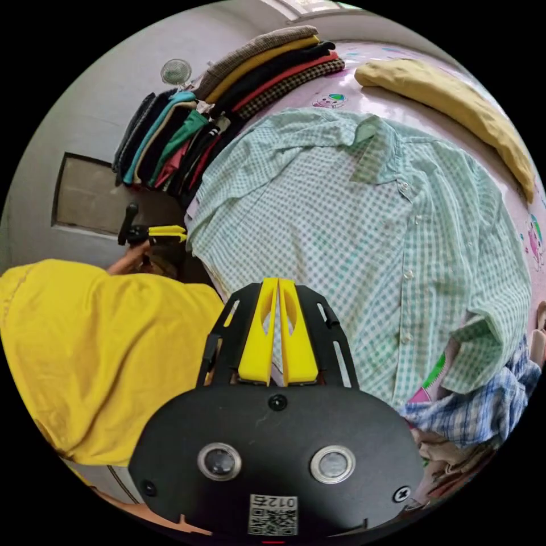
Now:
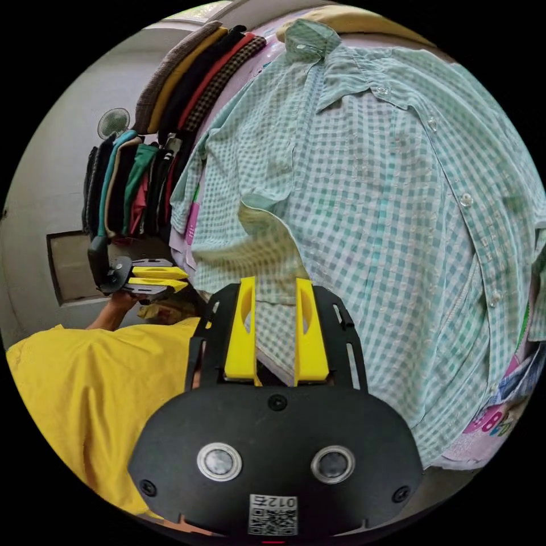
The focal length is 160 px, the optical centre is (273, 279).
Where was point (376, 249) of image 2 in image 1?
[338, 281]
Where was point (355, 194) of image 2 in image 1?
[340, 243]
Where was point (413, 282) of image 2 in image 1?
[352, 307]
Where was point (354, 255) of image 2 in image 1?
[324, 278]
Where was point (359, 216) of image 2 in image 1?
[336, 257]
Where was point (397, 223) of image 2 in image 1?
[356, 270]
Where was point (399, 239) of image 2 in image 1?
[353, 280]
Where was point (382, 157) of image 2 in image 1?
[368, 228]
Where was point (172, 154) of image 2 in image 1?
[218, 132]
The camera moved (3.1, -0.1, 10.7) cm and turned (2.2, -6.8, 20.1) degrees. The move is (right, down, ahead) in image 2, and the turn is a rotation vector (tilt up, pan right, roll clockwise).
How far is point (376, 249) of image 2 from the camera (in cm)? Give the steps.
Match in image 1: (338, 281)
Lens distortion: too large to triangulate
Depth by eye ≈ 14.9 cm
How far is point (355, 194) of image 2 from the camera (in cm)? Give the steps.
Match in image 1: (340, 243)
Lens distortion: too large to triangulate
Depth by eye ≈ 15.7 cm
